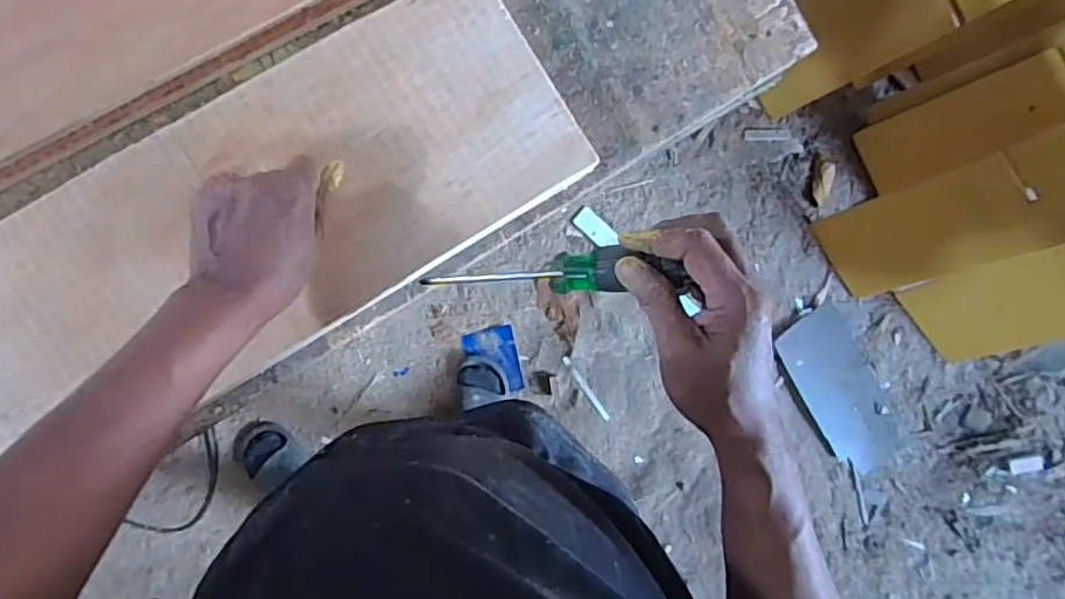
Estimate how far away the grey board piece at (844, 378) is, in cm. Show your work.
Edge pixels: (801, 316), (877, 469)
Physical size ≈ 37.6 cm
Apparent size = √((877 − 801)² + (469 − 316)²) = 171 px
Focal length ≈ 680 px
Depth = focal length × physical size / apparent size = 680 × 37.6 / 171 = 149.5 cm
